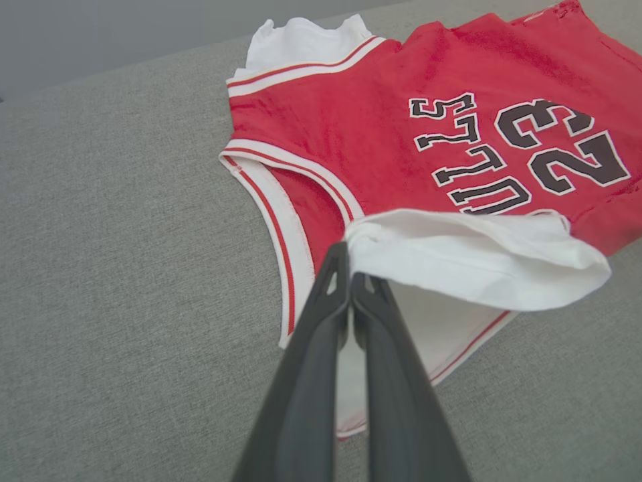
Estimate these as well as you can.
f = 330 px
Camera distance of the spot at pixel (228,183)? 25.0 cm
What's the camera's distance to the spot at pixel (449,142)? 25.6 cm
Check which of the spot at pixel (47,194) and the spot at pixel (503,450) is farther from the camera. the spot at pixel (47,194)
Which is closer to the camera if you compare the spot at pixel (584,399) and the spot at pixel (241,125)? the spot at pixel (584,399)
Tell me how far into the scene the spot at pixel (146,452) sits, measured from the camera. 18.2 cm
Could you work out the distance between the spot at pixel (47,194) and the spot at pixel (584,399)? 40.2 cm
